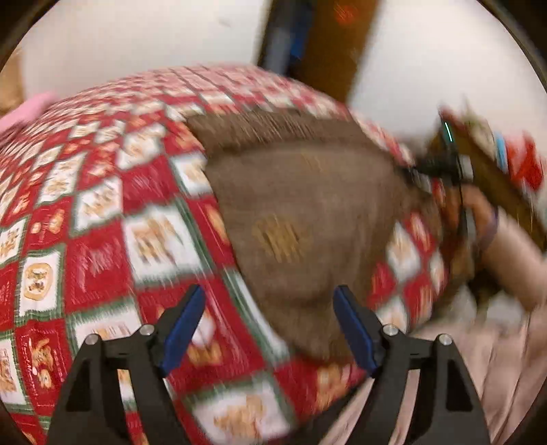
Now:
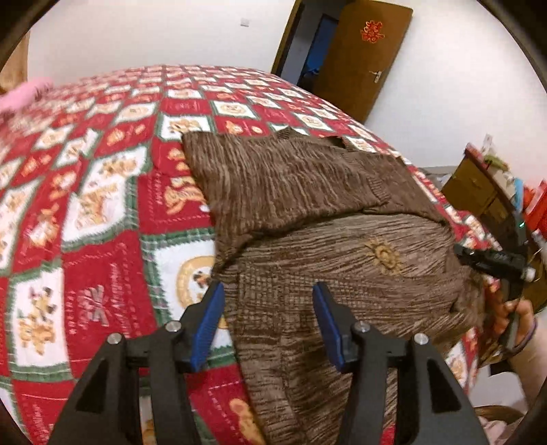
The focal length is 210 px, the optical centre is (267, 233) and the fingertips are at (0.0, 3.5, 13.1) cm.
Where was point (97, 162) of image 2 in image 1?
[131, 136]
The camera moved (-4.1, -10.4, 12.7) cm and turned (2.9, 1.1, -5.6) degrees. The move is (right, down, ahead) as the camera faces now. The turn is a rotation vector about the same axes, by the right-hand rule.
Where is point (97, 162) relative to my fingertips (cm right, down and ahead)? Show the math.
In image 1: (131, 136)
Lens distortion: too large to triangulate
Depth ≈ 16.8 cm
Right of the camera ≈ -19.2 cm
Down from the camera ≈ -8.0 cm
From the fingertips = (right, down, depth) − fingertips = (-19.2, -8.0, 16.8) − (0.0, 3.5, 13.1) = (-19.2, -11.5, 3.7) cm
Between the fingers? no
